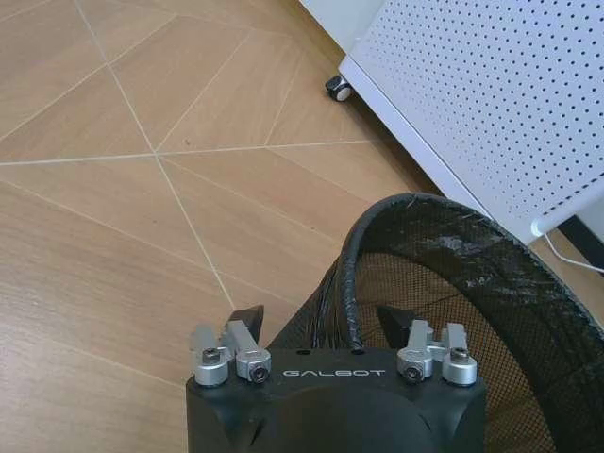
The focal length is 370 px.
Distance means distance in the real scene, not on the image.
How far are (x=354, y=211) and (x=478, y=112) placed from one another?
0.941 ft

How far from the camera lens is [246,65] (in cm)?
80.5

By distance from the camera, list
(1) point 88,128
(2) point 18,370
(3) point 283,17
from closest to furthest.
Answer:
(2) point 18,370
(1) point 88,128
(3) point 283,17

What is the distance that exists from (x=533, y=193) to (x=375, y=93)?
1.253ft

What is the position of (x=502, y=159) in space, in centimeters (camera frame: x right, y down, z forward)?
(35.2, -12.8, 65.5)

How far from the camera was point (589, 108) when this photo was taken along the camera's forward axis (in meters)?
0.55

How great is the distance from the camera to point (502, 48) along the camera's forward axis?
0.62 m

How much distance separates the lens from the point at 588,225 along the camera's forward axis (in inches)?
40.34

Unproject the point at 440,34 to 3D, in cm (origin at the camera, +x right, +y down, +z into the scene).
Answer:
(25.4, -36.8, 68.7)

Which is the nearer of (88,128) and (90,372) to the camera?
(90,372)

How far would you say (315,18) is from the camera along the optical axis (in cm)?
95.3

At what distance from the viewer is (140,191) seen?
1.595 feet

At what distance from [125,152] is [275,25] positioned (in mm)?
680

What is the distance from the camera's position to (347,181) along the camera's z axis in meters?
0.72

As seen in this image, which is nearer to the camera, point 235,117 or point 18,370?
point 18,370

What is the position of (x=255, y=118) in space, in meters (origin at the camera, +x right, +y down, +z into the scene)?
(-0.091, -0.215, 0.703)

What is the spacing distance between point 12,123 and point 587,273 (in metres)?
1.27

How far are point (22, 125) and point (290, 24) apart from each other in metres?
0.80

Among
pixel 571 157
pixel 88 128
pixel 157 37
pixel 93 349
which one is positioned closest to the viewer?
pixel 93 349

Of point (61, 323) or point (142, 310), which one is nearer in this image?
point (61, 323)

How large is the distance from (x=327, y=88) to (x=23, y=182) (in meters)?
0.66

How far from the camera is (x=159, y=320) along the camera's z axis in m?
0.40

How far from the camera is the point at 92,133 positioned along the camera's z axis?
506 millimetres
